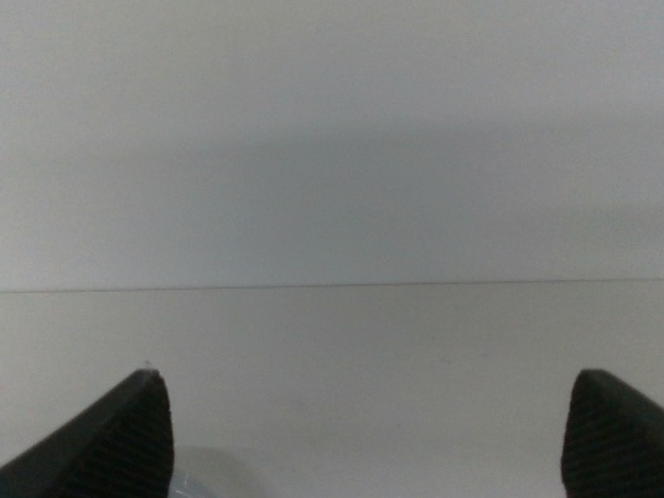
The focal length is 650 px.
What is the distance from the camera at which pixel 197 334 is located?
638 millimetres

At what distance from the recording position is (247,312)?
65.0cm

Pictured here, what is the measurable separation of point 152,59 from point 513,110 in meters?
0.282

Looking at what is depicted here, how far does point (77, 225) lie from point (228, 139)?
7.88 inches

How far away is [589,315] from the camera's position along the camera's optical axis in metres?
0.579

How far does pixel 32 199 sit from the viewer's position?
0.626 metres

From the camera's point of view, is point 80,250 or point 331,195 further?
point 80,250

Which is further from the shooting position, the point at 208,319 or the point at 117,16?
the point at 208,319

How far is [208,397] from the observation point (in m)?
0.576

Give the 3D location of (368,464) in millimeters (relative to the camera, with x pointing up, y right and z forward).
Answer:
(-165, 28, 502)

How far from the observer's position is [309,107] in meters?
0.521

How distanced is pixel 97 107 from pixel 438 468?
1.311ft

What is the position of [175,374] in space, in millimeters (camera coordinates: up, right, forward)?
(-116, -145, 602)

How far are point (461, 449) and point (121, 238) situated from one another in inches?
14.86

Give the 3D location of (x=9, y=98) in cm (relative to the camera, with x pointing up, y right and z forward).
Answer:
(12.7, -27.3, 55.2)

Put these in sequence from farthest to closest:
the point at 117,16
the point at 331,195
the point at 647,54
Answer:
the point at 331,195 > the point at 117,16 > the point at 647,54

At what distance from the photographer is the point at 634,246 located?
1.870 feet

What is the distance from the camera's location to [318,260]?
2.072 feet

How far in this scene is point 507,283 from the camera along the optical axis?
0.622m

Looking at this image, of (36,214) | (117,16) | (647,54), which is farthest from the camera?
(36,214)

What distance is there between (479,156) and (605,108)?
9.7 centimetres

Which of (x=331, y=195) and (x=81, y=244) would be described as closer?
(x=331, y=195)

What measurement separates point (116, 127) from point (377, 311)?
0.946 feet
